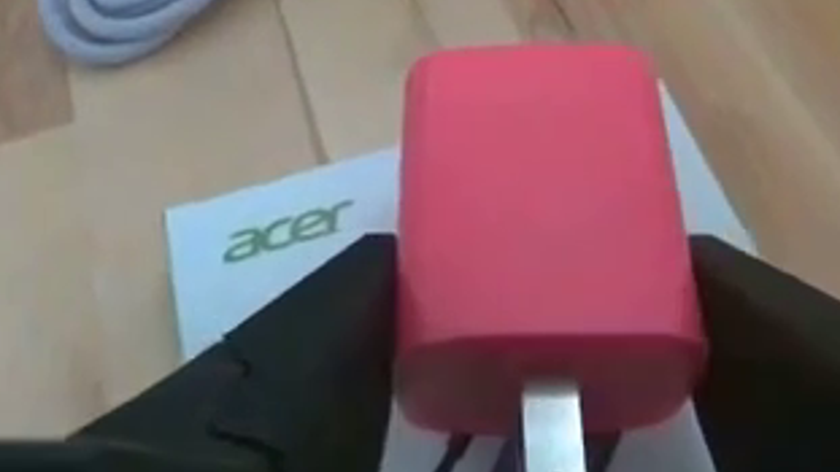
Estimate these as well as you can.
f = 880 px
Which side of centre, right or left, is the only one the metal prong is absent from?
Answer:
left
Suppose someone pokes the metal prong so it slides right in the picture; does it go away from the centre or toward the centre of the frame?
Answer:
away from the centre
